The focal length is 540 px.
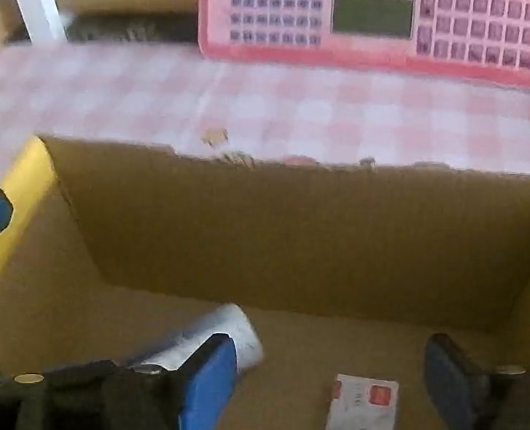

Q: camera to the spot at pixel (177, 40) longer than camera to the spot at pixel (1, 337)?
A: yes
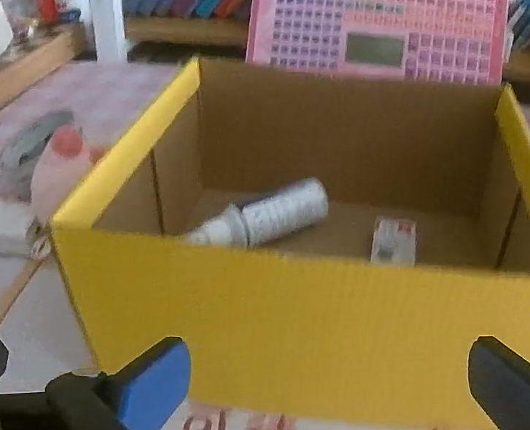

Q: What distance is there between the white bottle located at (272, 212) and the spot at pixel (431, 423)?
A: Roughly 7.3 in in a straight line.
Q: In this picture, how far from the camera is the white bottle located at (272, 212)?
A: About 15.5 in from the camera.
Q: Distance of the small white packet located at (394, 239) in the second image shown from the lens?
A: Approximately 15.2 in.
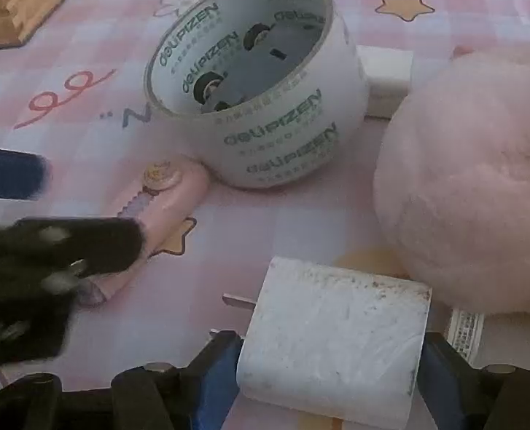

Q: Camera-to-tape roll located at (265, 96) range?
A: Roughly 7.1 in.
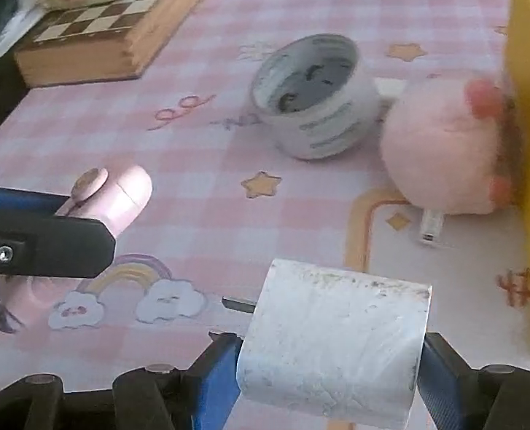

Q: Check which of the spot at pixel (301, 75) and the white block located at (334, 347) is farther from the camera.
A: The farther one is the spot at pixel (301, 75).
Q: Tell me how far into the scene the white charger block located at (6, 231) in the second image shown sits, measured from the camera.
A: 15.4 in, roughly.
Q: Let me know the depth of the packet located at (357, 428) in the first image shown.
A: 9.3 in or so.
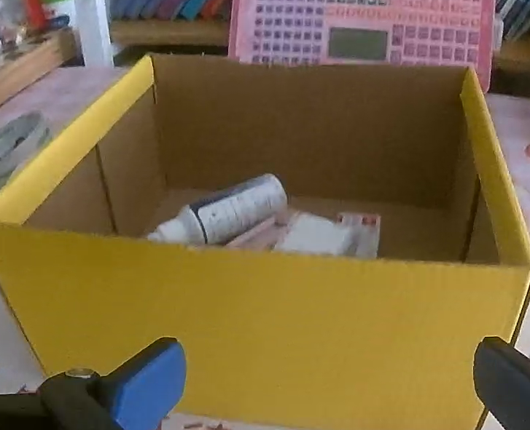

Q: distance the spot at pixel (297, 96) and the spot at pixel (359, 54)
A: That's roughly 10.7 in.
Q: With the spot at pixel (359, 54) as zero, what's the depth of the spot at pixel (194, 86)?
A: Just about -8.7 in.
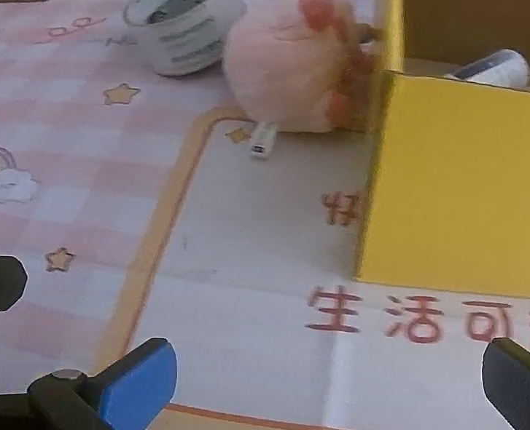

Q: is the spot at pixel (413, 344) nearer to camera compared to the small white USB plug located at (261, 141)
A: yes
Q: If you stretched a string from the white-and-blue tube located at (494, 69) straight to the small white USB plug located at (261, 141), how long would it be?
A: It's about 6.3 in.
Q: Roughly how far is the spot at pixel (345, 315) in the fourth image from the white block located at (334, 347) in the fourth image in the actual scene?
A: That's roughly 0.4 in.
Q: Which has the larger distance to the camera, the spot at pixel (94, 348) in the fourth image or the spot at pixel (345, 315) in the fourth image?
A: The spot at pixel (94, 348) in the fourth image sits farther back.
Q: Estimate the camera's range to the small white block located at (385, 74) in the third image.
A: Depth: 9.0 in.
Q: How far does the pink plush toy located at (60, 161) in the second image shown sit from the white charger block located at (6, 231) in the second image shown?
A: About 2.9 in apart.
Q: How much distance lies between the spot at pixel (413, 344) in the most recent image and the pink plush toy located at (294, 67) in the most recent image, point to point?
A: About 6.3 in.
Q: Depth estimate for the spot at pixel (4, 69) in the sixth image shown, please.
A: Somewhere near 15.9 in.
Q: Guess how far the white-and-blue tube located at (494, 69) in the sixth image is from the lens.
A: Around 12.8 in.
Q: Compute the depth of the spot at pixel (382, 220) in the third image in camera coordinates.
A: It's about 6.3 in away.
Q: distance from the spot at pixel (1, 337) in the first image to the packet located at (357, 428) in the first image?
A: 6.7 in
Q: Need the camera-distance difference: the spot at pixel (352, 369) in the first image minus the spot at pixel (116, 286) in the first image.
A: Estimated -2.0 in.
